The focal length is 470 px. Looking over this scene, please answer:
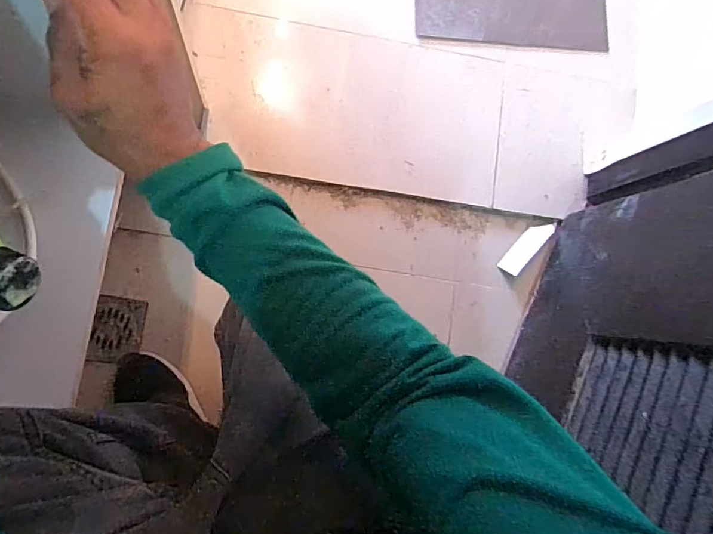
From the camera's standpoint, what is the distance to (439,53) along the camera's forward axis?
0.85m

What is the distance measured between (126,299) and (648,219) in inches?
29.83

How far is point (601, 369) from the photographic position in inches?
24.08

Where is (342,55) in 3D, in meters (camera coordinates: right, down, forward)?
(-0.026, -0.379, 0.830)

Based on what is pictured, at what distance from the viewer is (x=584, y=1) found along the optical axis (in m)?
0.88

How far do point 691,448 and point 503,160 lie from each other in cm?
52.8

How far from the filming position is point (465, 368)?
32.0 cm

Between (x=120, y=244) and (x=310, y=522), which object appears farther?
(x=120, y=244)

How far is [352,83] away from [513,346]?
52.3cm

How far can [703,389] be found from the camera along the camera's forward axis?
1.534 feet

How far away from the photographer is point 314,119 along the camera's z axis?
0.81m

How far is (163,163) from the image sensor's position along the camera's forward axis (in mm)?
293

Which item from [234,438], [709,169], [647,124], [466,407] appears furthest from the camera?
[647,124]

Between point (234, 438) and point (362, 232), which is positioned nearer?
point (234, 438)

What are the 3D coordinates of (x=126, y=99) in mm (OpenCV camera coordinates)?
(-136, -99, 264)

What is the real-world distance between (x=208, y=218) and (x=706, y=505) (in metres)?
0.46

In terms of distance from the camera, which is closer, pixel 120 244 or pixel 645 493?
pixel 645 493

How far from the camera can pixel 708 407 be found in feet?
1.48

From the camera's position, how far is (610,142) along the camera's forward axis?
872 mm

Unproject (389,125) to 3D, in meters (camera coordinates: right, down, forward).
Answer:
(0.057, -0.250, 0.829)

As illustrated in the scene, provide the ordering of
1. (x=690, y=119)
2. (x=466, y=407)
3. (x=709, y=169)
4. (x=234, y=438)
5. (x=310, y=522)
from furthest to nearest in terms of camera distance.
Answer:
(x=690, y=119)
(x=709, y=169)
(x=234, y=438)
(x=310, y=522)
(x=466, y=407)

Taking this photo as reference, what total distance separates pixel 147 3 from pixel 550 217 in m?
0.75

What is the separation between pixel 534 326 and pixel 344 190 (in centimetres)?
37.8
